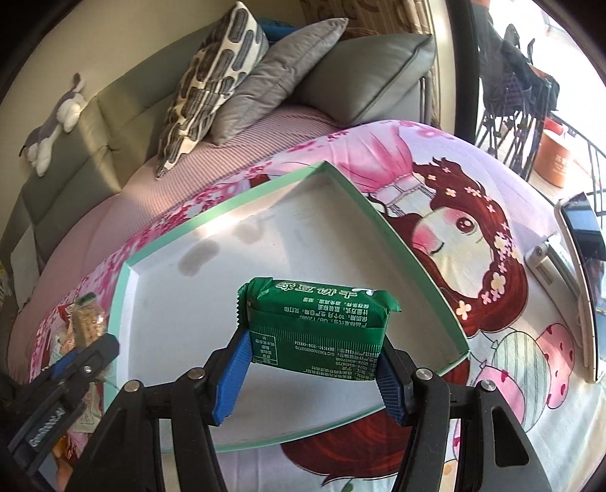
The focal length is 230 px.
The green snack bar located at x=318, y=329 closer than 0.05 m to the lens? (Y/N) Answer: N
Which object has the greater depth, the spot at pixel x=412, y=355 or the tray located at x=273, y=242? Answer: the tray located at x=273, y=242
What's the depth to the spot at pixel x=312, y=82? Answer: approximately 0.390 m
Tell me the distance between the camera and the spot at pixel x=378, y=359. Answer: approximately 0.092 m
